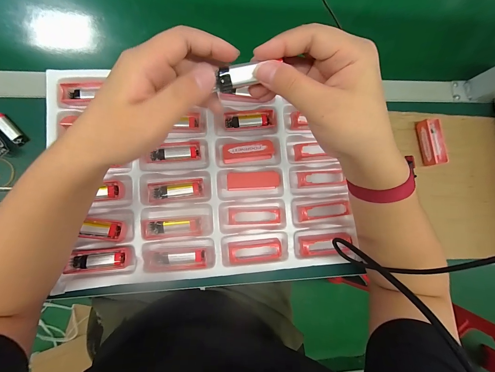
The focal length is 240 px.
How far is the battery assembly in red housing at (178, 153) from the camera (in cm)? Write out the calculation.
Edges: (149, 155), (200, 151)
True span ~ 7.7 cm
Apparent span = sqrt((200 - 149)**2 + (155 - 151)**2) = 51 px
Distance from the camera = focal length * true span / apparent span = 240 * 7.7 / 51 = 36.2 cm
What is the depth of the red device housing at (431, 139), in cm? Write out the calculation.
Edges: (426, 119), (436, 164)
True span ~ 8.1 cm
Apparent span = sqrt((436 - 426)**2 + (164 - 119)**2) = 46 px
Distance from the camera = focal length * true span / apparent span = 240 * 8.1 / 46 = 42.3 cm
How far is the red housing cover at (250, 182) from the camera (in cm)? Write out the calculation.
Edges: (226, 181), (280, 179)
True span ~ 8.6 cm
Apparent span = sqrt((280 - 226)**2 + (181 - 179)**2) = 54 px
Distance from the camera = focal length * true span / apparent span = 240 * 8.6 / 54 = 38.2 cm
